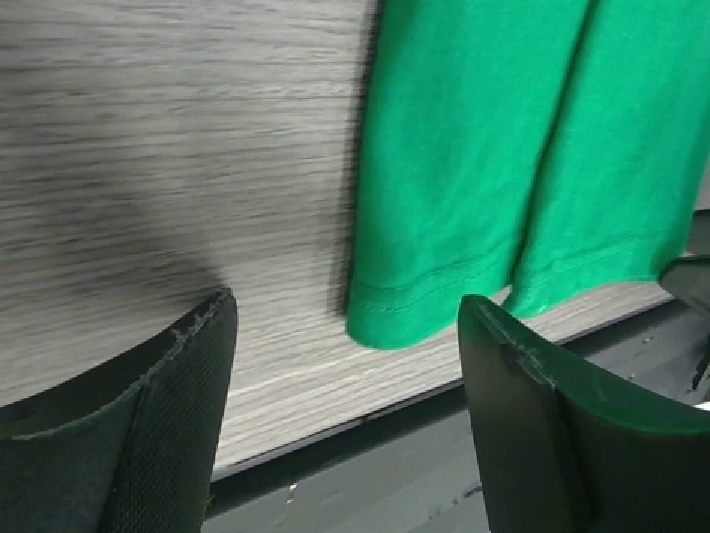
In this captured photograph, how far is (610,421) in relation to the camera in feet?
0.23

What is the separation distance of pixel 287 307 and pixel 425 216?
46mm

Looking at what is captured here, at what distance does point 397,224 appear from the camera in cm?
16.0

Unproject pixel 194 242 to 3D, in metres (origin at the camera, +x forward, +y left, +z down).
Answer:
(0.137, 0.037, -0.006)

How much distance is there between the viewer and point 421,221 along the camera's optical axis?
16.5cm

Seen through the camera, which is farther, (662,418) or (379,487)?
(379,487)

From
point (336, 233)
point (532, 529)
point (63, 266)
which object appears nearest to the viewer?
point (532, 529)

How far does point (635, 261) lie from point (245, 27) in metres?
0.19

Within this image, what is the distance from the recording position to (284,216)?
0.486ft

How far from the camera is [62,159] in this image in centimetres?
11.2

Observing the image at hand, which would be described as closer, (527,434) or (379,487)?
(527,434)

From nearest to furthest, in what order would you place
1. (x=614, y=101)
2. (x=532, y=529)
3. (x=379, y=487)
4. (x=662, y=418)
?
(x=662, y=418) < (x=532, y=529) < (x=614, y=101) < (x=379, y=487)

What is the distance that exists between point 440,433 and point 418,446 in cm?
1.2

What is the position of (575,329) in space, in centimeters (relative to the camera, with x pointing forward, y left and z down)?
(27.5, -10.3, 2.9)

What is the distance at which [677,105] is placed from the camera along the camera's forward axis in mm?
220

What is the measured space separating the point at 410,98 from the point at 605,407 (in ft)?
0.30

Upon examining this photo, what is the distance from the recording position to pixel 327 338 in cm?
18.0

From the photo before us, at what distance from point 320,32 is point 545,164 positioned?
0.09 m

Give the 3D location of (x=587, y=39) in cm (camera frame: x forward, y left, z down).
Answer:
(17.0, -6.9, -6.7)

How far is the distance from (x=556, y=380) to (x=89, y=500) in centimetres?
6.5

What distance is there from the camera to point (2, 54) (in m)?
0.10

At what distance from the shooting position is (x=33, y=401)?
0.08 meters

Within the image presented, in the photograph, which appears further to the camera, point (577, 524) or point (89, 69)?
point (89, 69)
